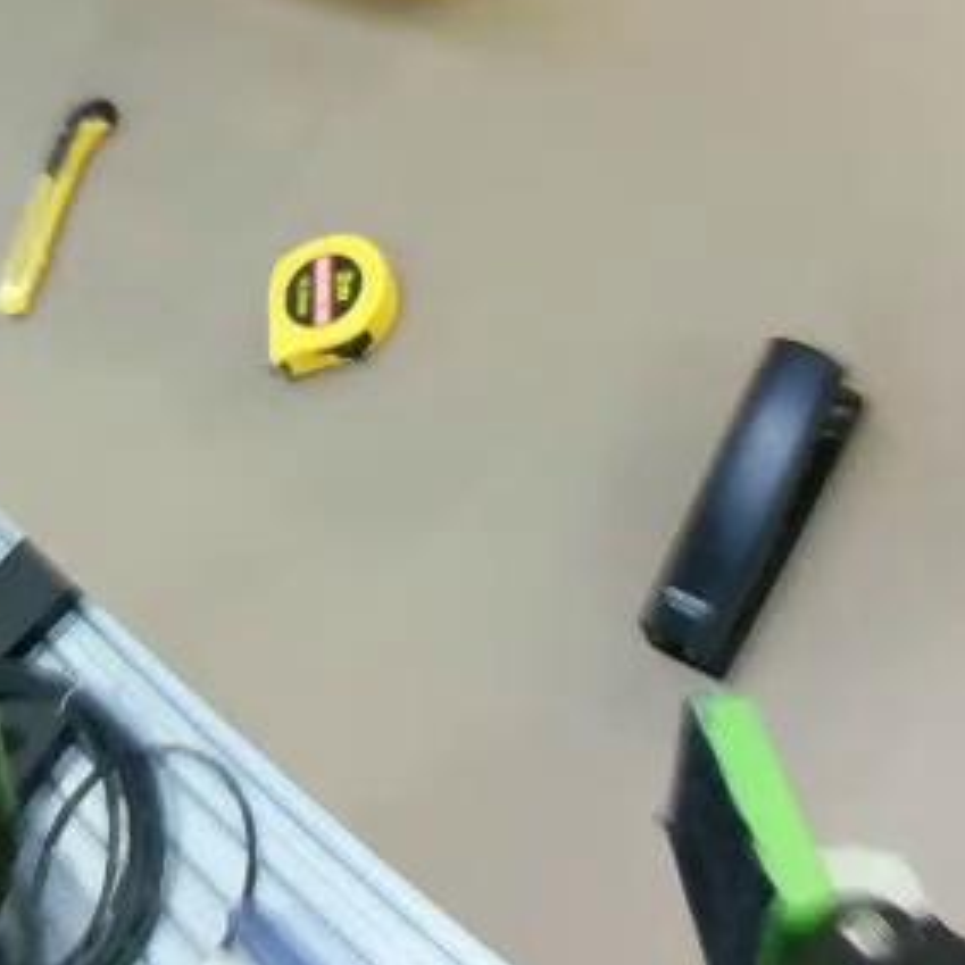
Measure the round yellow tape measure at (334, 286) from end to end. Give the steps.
True span ~ 6.1 cm
Opposite edges: (334, 236), (334, 366)
Span in pixels = 366 - 236 = 130 px
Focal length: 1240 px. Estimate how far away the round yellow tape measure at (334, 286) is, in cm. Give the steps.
Depth = focal length * true span / span in pixels = 1240 * 6.1 / 130 = 58.2 cm
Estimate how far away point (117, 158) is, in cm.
70.2
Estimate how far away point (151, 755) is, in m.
0.671
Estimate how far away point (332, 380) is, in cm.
55.4
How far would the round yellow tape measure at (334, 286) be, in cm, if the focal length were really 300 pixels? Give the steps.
Depth = focal length * true span / span in pixels = 300 * 6.1 / 130 = 14.1 cm
